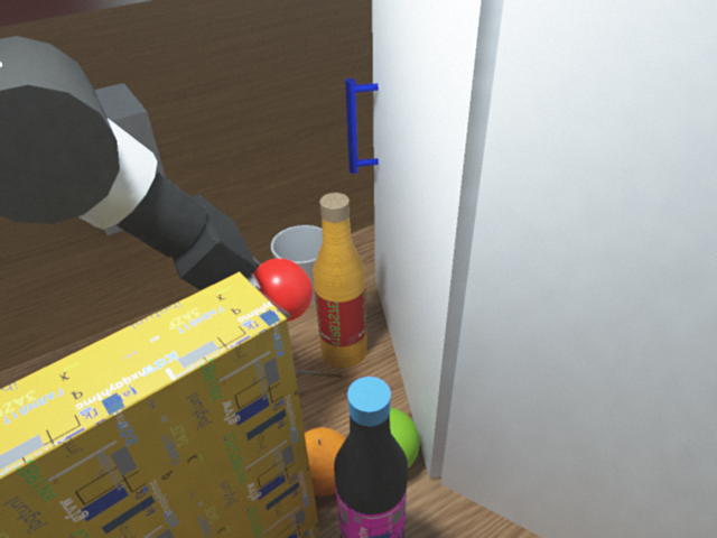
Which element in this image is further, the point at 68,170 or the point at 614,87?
the point at 68,170

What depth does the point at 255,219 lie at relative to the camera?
82.51 inches

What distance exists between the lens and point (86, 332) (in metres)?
1.672

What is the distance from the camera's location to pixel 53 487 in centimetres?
29.9

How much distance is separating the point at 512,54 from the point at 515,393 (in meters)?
0.263

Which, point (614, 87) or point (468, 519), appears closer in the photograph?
point (614, 87)

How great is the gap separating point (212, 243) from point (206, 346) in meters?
0.115

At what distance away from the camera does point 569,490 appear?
47.7 centimetres

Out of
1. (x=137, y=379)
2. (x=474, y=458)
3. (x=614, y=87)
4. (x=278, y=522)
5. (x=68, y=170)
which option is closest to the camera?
(x=614, y=87)

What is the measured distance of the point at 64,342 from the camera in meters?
1.643

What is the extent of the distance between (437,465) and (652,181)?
38.0 cm

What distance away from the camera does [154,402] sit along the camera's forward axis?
1.037 feet

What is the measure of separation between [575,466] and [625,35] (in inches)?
13.24

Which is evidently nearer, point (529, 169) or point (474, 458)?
point (529, 169)

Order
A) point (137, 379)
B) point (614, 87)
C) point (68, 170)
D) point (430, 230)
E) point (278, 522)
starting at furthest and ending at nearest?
1. point (278, 522)
2. point (430, 230)
3. point (68, 170)
4. point (137, 379)
5. point (614, 87)

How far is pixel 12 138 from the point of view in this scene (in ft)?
1.033

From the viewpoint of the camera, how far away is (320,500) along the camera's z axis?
0.576m

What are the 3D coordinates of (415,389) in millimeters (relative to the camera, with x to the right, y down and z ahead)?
(61, 131, 609)

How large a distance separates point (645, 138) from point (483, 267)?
0.447 ft

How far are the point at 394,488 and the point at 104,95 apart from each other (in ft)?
6.390

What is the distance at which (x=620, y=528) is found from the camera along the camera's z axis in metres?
0.471

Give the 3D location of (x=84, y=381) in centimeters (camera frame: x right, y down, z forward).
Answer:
(-15.5, 6.4, 31.9)

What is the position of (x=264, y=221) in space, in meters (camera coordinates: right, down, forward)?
(-0.347, -0.177, 2.083)
